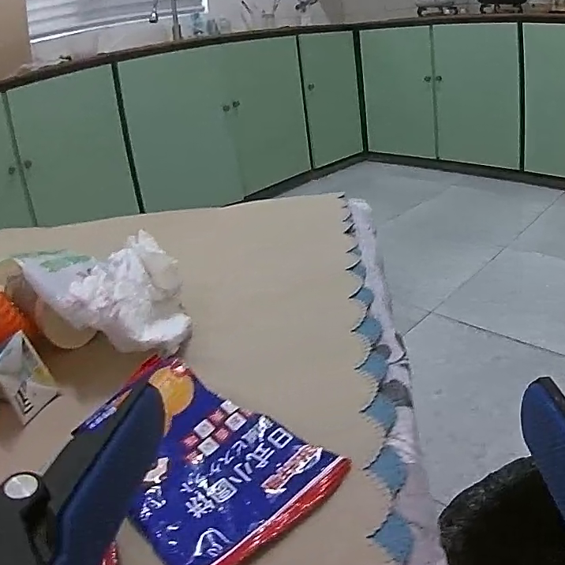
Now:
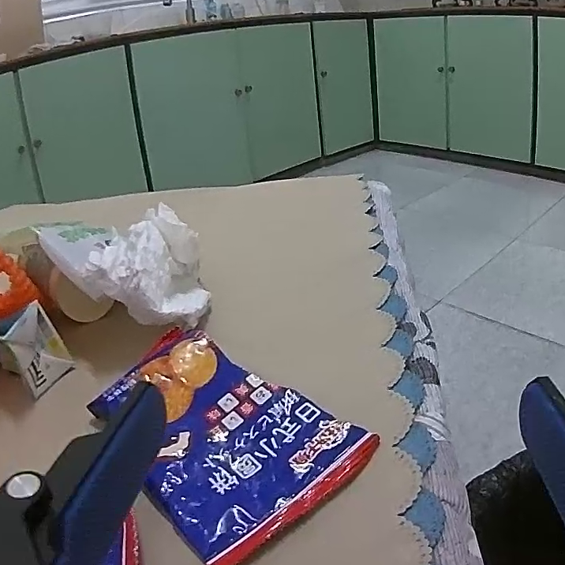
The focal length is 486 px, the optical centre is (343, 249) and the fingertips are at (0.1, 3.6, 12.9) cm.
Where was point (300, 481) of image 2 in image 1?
[273, 505]
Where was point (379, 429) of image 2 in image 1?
[350, 453]
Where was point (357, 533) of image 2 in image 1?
[327, 555]
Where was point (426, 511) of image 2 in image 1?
[395, 533]
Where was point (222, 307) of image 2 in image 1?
[202, 331]
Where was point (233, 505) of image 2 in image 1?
[208, 528]
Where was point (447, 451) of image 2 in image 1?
[416, 474]
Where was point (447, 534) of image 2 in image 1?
[415, 556]
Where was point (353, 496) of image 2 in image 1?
[324, 519]
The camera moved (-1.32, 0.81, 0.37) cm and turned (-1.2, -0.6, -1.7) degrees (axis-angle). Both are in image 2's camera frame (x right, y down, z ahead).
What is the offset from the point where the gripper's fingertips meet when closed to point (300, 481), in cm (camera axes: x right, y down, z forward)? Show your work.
Match in image 1: (273, 505)
Lens distortion: too large to triangulate
Estimated depth ≈ 17.7 cm
Right of the camera ≈ -1.7 cm
Down from the camera ≈ 9.3 cm
From the fingertips = (right, down, depth) - fingertips = (-1.7, 9.3, 17.7) - (0.1, 3.6, 12.9) = (-1.8, 5.7, 4.8) cm
Would the fingertips close on that exact spot? no
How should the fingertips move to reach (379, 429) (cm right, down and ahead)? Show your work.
Match in image 1: (350, 453)
Lens distortion: significant, but it mostly cancels in the depth
Without the rotation = (350, 453) rotated by (1.2, 0.6, 1.7) degrees = (349, 441)
Shift in x = 349 - 379 = -30 px
Pixels from centre = 349 - 343 = 6 px
Depth = (focal length * move right - pixels from centre * move ahead) / shift = (486 * (-1.32) - 6 * 0.37) / (-30) = (-641.52 - 2.22) / (-30) = -643.74 / (-30) = 21.5 cm
Right of the camera ≈ 1.7 cm
Down from the camera ≈ 8.4 cm
From the fingertips = (right, down, depth) - fingertips = (1.7, 8.4, 21.5) - (0.1, 3.6, 12.9) = (1.6, 4.8, 8.6) cm
Would the fingertips close on that exact spot? no
